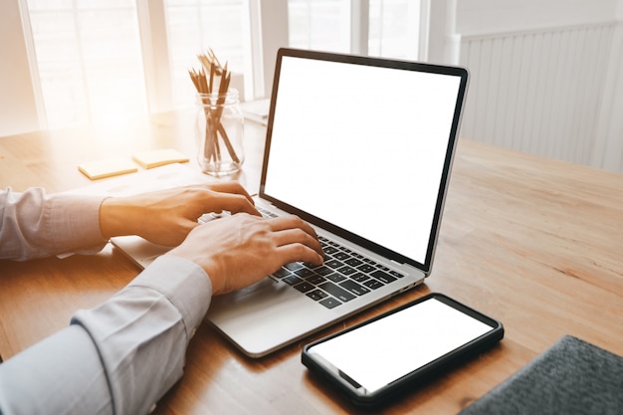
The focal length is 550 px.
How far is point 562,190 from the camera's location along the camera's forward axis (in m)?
1.06

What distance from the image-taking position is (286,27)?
7.70 feet

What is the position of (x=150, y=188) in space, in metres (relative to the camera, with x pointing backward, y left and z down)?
(-1.07, 0.31, -0.04)

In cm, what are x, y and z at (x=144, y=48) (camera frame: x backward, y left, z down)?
(-202, 62, -59)

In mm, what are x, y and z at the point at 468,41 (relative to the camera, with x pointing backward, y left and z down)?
(-2729, -781, -829)

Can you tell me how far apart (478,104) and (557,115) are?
0.70 m

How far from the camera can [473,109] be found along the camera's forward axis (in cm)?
291

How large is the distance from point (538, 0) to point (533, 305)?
280 cm

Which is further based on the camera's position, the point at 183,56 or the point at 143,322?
the point at 183,56

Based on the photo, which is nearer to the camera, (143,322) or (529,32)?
(143,322)

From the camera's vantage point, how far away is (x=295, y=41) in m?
2.44

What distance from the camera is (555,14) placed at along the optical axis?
10.2 feet

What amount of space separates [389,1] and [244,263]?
2.32 metres

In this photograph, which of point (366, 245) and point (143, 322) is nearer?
point (143, 322)

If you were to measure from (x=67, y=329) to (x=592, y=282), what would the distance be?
0.65 metres

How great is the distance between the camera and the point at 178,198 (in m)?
0.81

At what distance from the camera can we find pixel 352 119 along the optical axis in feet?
2.65

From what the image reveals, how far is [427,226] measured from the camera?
69cm

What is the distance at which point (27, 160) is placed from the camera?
4.17ft

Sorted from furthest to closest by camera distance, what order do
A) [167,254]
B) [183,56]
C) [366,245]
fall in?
1. [183,56]
2. [366,245]
3. [167,254]

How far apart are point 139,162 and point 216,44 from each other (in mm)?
1107

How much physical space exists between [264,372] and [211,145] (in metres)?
0.72

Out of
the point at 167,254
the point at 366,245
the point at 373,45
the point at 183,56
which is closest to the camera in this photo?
the point at 167,254
